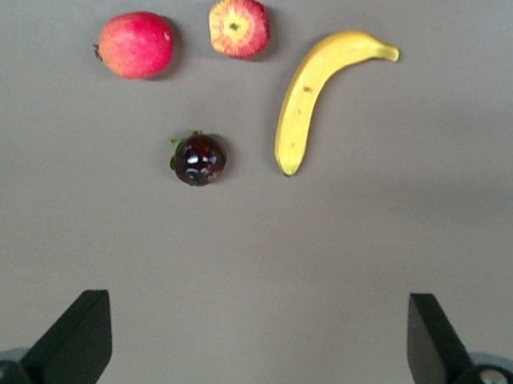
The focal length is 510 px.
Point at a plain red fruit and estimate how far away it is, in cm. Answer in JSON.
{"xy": [134, 47], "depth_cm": 53.3}
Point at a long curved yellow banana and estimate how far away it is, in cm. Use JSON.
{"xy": [343, 50], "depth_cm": 55.7}
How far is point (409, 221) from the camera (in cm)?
62.5
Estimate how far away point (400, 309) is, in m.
0.646
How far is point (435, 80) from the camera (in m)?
0.594
